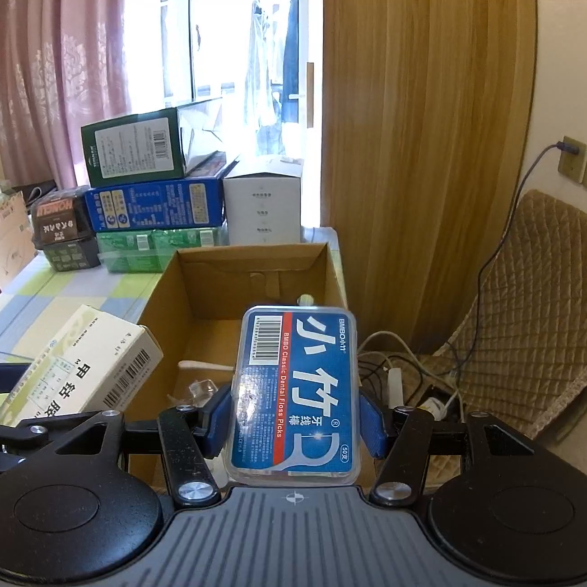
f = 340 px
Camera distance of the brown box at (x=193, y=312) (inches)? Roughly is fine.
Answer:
Somewhere near 20 in.
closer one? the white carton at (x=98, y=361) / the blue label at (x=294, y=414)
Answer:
The blue label is closer.
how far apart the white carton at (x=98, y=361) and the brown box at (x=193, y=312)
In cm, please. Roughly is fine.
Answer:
It comes to 36 cm.
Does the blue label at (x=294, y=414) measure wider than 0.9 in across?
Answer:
yes
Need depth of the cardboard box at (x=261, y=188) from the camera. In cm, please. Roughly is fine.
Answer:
About 54 cm.
